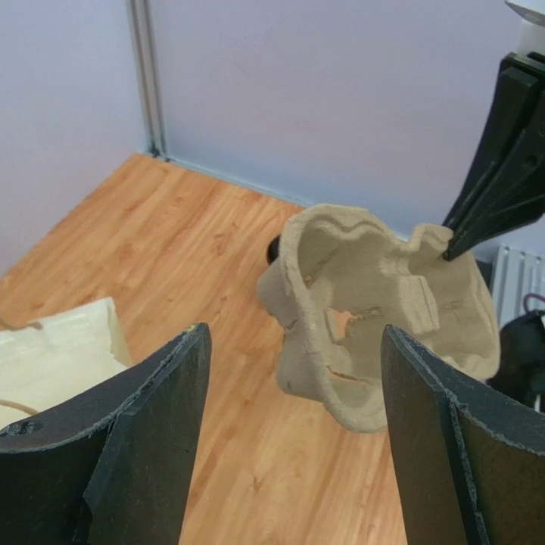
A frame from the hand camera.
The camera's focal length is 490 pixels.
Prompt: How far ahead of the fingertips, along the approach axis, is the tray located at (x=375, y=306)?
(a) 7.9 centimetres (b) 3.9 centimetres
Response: a

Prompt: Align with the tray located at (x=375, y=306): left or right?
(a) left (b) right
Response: b

